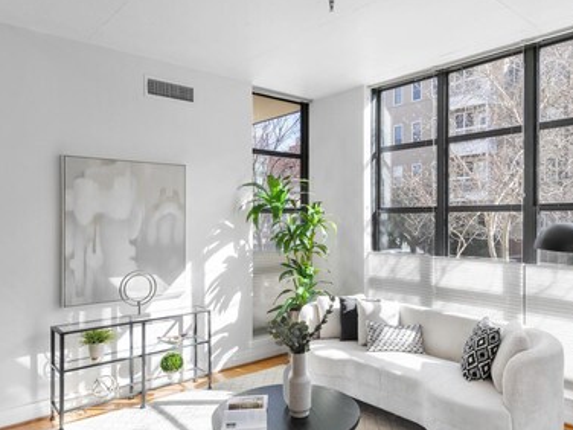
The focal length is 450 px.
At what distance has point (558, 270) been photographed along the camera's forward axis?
10.7 ft

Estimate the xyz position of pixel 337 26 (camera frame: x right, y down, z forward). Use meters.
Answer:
(0.40, -1.43, 3.45)

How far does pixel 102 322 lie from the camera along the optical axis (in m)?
3.79

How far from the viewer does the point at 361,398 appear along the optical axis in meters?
3.33

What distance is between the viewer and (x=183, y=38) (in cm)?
374

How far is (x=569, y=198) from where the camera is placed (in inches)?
130

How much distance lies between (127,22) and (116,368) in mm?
2791

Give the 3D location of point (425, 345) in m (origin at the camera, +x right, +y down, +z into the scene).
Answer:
(1.15, 1.07, 3.55)

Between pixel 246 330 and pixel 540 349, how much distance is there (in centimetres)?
304

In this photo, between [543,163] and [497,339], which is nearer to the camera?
[497,339]

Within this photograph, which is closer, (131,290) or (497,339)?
(497,339)

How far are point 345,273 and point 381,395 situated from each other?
6.50 ft

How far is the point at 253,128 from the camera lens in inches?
201

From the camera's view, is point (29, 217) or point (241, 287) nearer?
point (29, 217)

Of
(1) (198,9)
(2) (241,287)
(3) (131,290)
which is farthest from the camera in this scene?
(2) (241,287)

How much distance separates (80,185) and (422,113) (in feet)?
10.5

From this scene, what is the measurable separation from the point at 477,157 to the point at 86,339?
11.9ft

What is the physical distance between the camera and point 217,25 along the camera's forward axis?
11.4ft

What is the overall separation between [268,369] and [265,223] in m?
1.57

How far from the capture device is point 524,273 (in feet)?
11.4

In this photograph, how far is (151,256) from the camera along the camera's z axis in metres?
4.08

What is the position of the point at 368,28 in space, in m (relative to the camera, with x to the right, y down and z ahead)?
(0.64, -1.43, 3.46)

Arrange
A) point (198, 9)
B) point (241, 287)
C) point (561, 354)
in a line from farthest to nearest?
point (241, 287)
point (198, 9)
point (561, 354)
